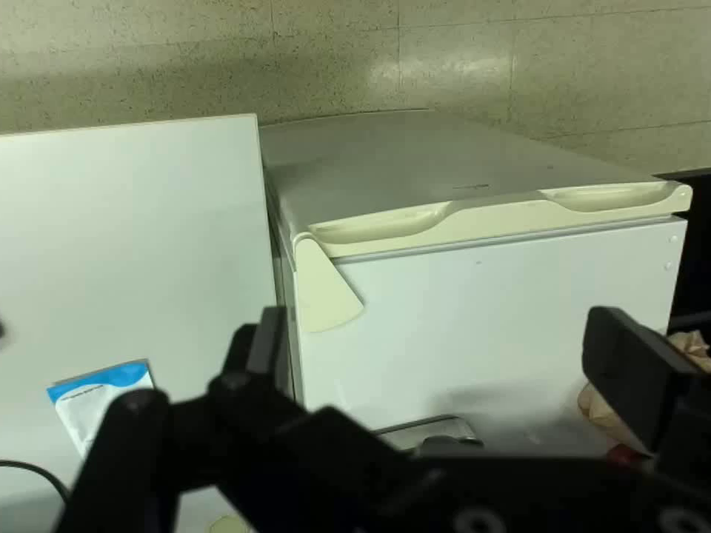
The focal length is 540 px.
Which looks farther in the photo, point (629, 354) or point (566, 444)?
point (566, 444)

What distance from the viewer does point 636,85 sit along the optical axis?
1.687 metres

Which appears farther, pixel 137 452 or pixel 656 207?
pixel 656 207

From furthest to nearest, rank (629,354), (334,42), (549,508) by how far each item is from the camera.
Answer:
(334,42), (629,354), (549,508)

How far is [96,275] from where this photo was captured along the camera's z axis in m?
0.723

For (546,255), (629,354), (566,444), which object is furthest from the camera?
(566,444)

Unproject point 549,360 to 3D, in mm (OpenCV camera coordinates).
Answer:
(264, 128, 749)

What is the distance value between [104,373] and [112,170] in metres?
0.300

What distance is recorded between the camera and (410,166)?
841 mm

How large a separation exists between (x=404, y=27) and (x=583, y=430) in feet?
3.692

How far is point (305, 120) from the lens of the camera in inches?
58.43

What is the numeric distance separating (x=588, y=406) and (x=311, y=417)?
78.2 cm

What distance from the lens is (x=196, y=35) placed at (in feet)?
4.486

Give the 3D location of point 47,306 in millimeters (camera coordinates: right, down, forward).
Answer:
(-419, 55, 725)

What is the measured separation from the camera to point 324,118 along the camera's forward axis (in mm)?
1490

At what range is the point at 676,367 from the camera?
5.14 inches

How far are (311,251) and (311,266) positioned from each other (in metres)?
0.019

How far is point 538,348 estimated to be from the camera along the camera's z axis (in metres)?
0.736

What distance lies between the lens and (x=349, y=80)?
1.489 meters

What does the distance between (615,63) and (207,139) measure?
4.676 feet

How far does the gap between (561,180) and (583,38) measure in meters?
1.131

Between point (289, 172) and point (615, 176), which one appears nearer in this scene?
point (615, 176)

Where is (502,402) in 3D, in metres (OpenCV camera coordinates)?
(0.203, 0.189, 0.761)
